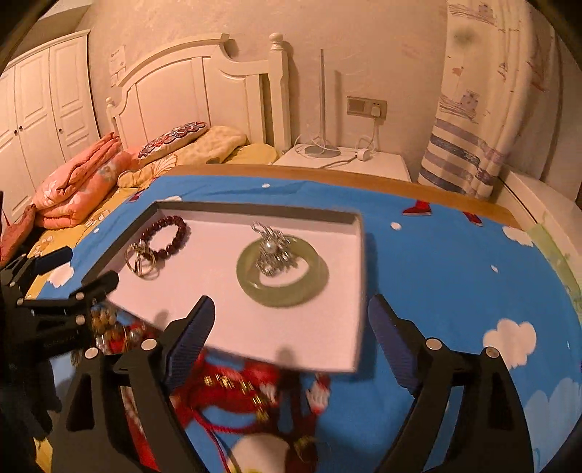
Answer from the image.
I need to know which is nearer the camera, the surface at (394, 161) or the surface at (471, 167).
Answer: The surface at (471, 167).
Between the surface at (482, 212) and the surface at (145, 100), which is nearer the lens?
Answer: The surface at (482, 212).
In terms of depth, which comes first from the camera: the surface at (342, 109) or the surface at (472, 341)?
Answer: The surface at (472, 341).
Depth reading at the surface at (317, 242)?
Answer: ~247 millimeters.
